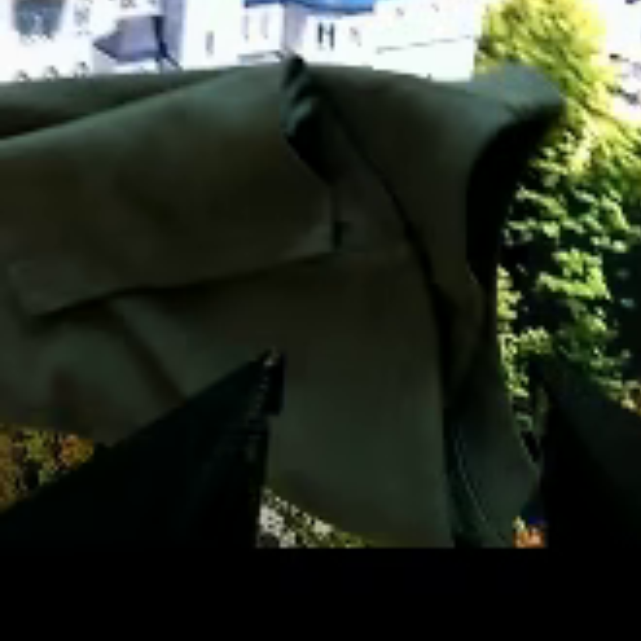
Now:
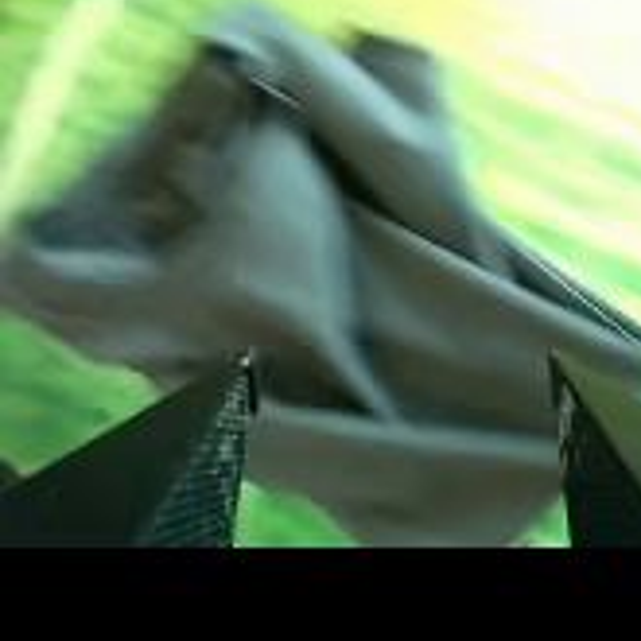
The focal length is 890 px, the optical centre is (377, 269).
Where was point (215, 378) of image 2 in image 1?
on the gripper
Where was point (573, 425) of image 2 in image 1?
on the gripper
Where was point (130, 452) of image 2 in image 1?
on the gripper
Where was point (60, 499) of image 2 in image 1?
on the gripper
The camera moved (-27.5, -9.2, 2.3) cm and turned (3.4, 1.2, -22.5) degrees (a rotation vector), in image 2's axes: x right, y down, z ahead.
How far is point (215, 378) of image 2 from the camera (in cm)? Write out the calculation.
Match in image 1: it moves with the camera, so can't triangulate
Depth by eye ≈ 14.9 cm
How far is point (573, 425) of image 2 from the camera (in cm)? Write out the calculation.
Match in image 1: it moves with the camera, so can't triangulate
Depth by eye ≈ 14.9 cm
